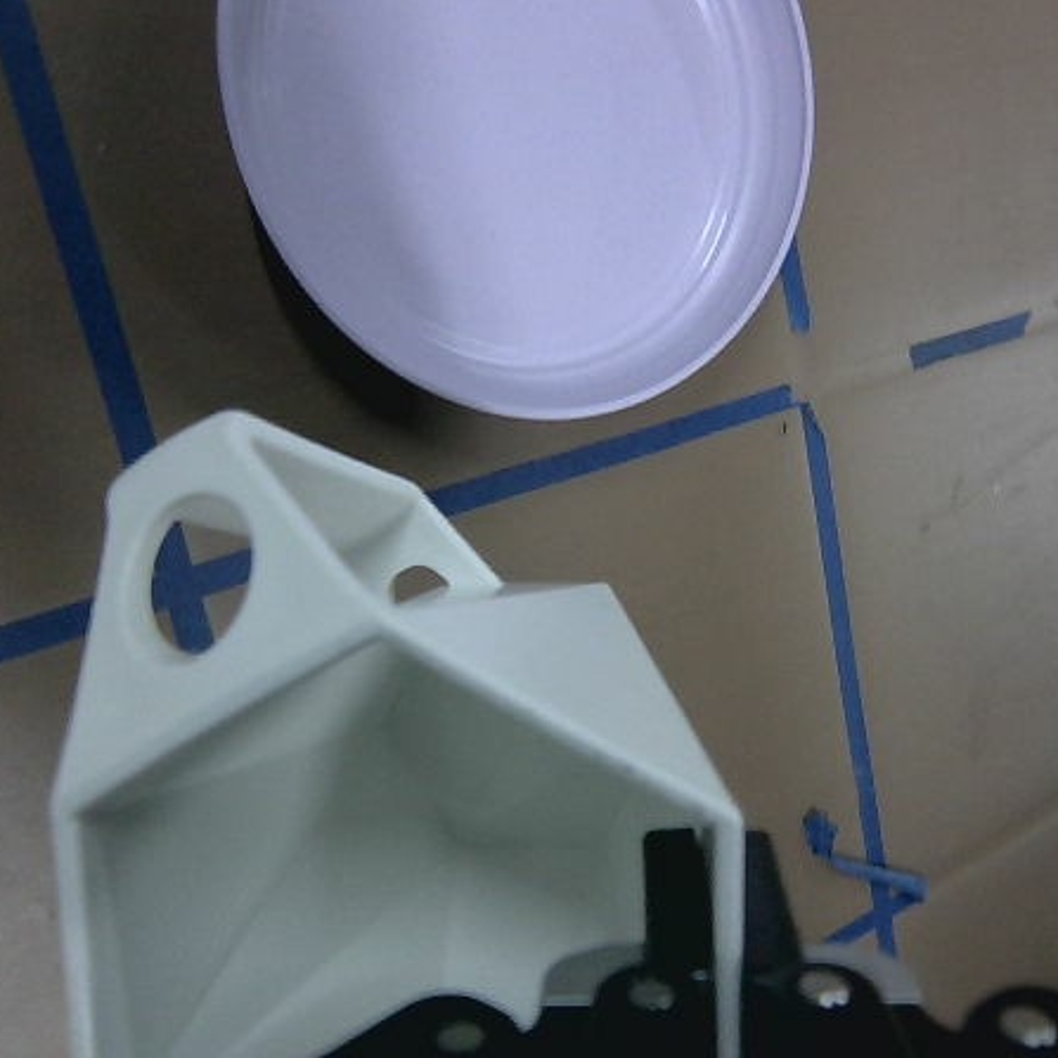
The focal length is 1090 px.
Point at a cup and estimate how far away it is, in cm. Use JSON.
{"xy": [377, 822], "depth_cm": 21.9}
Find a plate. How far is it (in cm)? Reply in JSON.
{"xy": [512, 147], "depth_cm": 35.3}
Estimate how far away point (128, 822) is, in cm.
17.1
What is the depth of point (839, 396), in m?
0.440
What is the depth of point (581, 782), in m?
0.203
